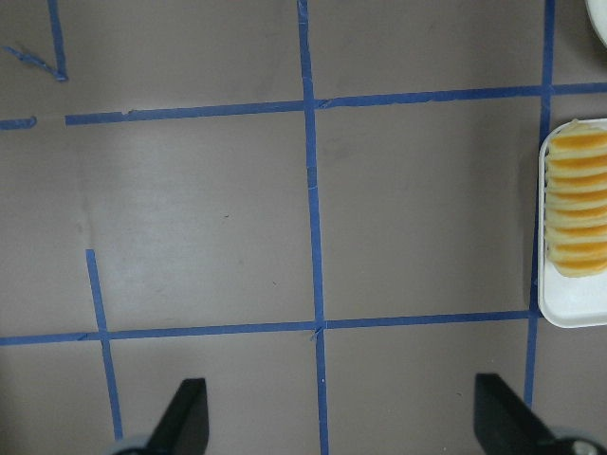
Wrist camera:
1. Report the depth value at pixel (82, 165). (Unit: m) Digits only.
0.46
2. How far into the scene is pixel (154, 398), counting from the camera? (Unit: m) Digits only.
0.52
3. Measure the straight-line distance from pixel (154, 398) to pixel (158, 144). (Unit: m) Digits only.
0.30
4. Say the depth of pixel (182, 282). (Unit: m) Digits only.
0.49
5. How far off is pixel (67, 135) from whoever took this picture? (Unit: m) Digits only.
0.45
